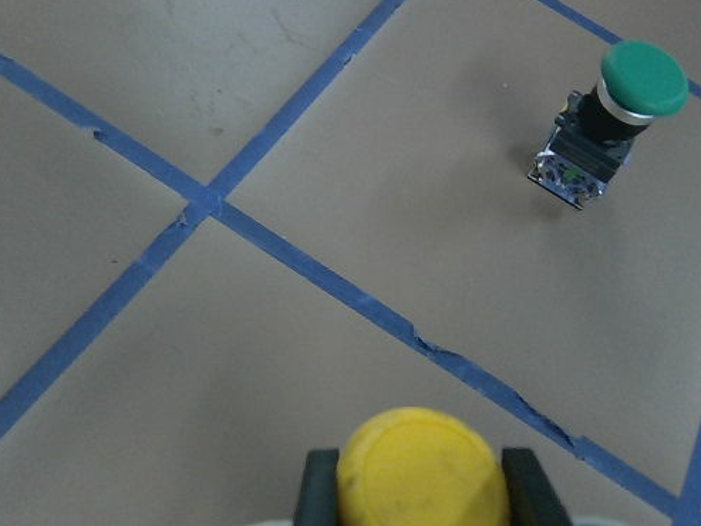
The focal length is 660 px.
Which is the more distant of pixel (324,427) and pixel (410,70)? pixel (410,70)
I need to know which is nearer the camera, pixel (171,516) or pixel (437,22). pixel (171,516)
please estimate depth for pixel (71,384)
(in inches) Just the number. 9.7
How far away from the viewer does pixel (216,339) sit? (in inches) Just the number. 10.4
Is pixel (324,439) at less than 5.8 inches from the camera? No.
